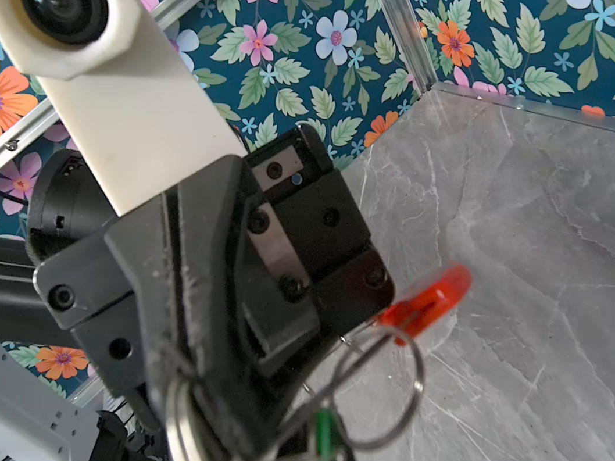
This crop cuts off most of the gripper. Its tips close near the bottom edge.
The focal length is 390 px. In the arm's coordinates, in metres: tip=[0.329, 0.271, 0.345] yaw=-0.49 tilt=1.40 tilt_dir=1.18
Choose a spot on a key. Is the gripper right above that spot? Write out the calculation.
Key: pixel (322, 454)
Where the gripper would land: (305, 436)
Gap right in the picture ≈ 0.010 m
Gap up in the picture ≈ -0.010 m
Picture right, in the arm's axes = (cos(yaw), sin(yaw)) = (cos(-0.49), sin(-0.49)) = (0.882, -0.471)
Picture up, in the arm's axes = (-sin(yaw), cos(yaw)) = (0.471, 0.882)
Move = gap right × picture right + gap up × picture up = 0.010 × (0.882, -0.471) + (-0.010) × (0.471, 0.882) = (0.004, -0.014) m
New position = tip + move = (0.329, 0.271) + (0.004, -0.014) = (0.333, 0.257) m
Distance to move = √(0.004² + (-0.014)²) = 0.015 m
Lined up (within 0.02 m)? 0.015 < 0.02, so yes
